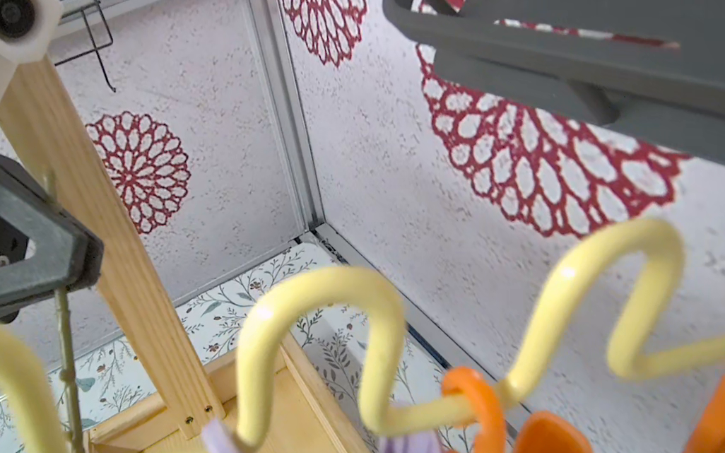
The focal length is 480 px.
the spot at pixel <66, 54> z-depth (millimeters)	482
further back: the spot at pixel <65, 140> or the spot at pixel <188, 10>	spot at pixel <188, 10>
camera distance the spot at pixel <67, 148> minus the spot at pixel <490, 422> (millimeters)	198
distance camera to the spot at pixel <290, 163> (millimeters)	713
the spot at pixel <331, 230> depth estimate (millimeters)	741
